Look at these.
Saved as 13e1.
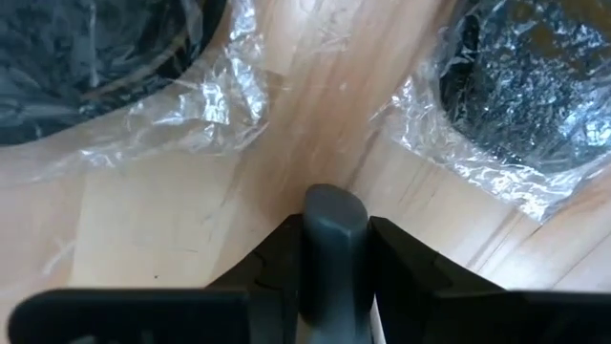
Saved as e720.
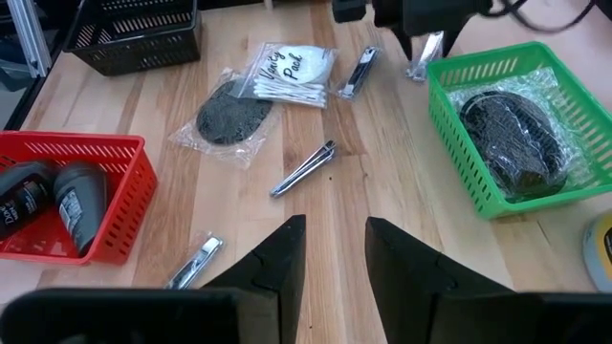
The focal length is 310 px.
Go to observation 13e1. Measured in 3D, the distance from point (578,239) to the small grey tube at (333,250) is 143mm.
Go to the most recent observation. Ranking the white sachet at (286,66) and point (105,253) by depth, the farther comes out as the white sachet at (286,66).
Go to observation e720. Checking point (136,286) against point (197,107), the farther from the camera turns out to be point (197,107).
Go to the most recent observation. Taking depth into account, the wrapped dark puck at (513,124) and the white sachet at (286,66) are 231mm apart.
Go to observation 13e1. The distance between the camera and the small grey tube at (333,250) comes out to 82mm.
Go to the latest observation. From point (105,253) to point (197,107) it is 188mm.
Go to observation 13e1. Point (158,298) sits 35mm from the camera.
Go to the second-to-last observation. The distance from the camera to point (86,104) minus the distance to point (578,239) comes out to -79mm.
